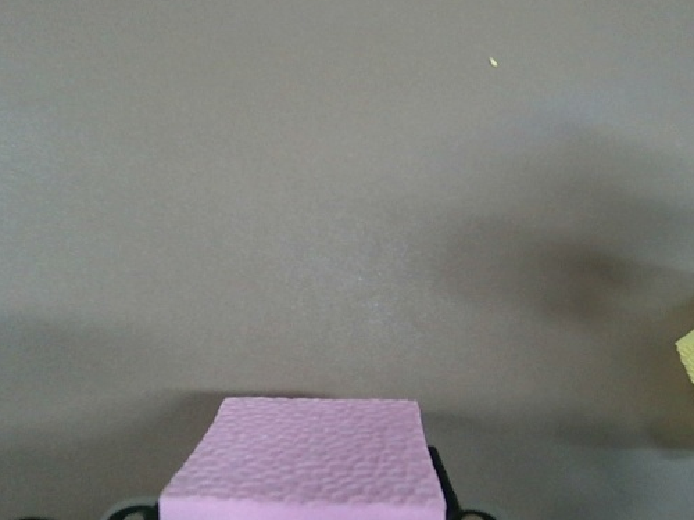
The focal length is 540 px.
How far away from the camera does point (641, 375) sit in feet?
0.788

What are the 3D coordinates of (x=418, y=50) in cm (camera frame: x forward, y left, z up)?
(22.5, -2.9, 8.6)

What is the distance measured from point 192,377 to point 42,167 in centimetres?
8.9

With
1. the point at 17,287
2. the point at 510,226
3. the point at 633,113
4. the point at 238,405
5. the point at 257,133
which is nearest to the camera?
the point at 238,405

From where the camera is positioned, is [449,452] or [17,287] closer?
[17,287]

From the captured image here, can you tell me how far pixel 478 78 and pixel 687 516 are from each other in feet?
0.726

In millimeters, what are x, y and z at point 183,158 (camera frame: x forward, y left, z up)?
(197, 59, 37)

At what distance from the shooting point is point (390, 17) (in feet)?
0.732

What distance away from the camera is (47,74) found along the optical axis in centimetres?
18.8

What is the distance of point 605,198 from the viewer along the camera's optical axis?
24.3 centimetres

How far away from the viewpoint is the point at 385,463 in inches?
4.80

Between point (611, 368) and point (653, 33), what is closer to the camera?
point (611, 368)

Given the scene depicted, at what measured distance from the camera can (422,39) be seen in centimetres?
22.6

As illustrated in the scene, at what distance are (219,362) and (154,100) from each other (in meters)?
0.098

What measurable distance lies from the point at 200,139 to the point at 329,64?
2.33 inches

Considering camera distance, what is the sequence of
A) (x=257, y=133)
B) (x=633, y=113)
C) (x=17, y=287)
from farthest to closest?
(x=633, y=113) > (x=257, y=133) > (x=17, y=287)

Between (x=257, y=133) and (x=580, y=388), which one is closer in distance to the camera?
(x=257, y=133)

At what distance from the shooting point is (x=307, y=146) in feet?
0.687

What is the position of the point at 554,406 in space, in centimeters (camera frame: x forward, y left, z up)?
(22.7, -8.9, -6.3)

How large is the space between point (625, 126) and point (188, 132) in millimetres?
194

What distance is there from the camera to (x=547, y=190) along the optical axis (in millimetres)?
235

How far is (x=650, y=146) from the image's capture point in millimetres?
251
